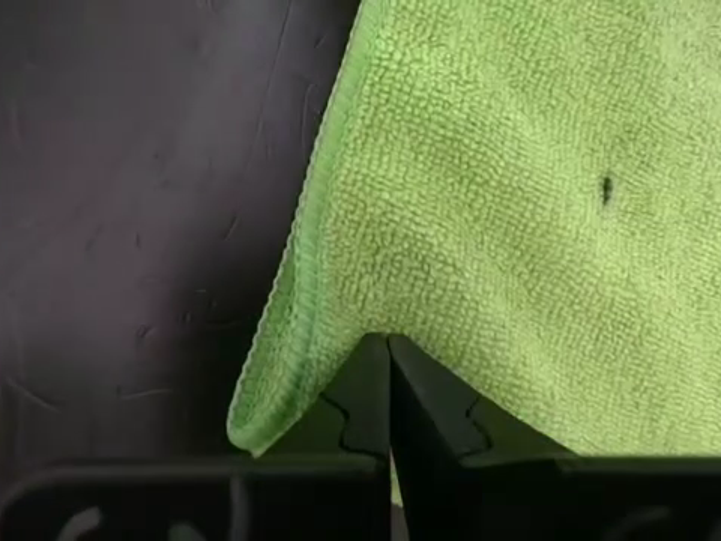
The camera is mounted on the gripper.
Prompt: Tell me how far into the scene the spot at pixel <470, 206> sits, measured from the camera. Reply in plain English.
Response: Relative to the camera, the spot at pixel <470, 206> sits at a depth of 10.2 centimeters.

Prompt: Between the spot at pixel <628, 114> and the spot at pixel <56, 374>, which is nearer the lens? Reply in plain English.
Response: Between the spot at pixel <628, 114> and the spot at pixel <56, 374>, the nearer to the camera turns out to be the spot at pixel <56, 374>.

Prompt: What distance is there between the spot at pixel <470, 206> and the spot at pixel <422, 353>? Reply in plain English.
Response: The straight-line distance between the spot at pixel <470, 206> and the spot at pixel <422, 353> is 3.2 centimeters.

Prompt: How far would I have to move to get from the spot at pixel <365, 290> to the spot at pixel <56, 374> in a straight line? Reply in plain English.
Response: The Euclidean distance from the spot at pixel <365, 290> to the spot at pixel <56, 374> measures 6.0 centimeters.

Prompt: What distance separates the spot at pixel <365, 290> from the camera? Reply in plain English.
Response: The distance from the camera to the spot at pixel <365, 290> is 9.6 centimeters.

